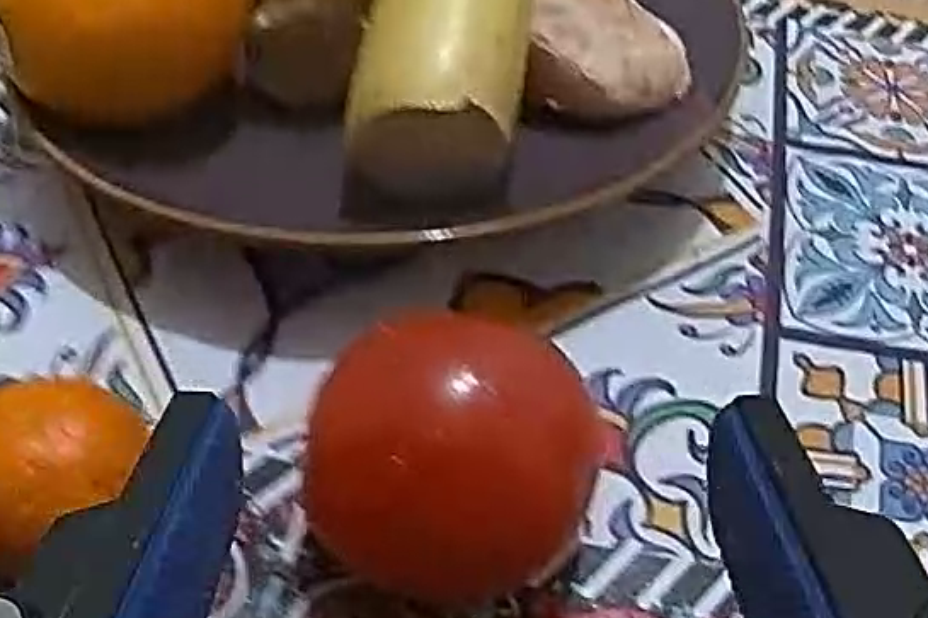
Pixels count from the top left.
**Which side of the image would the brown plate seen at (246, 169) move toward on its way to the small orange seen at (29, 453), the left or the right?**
Left.

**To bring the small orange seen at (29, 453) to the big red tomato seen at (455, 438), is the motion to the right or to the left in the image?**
Right.

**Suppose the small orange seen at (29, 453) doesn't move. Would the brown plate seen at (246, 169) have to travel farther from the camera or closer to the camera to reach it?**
Closer.

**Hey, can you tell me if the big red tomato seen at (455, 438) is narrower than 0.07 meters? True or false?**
True.

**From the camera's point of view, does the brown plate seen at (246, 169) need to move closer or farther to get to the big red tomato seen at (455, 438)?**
Closer.

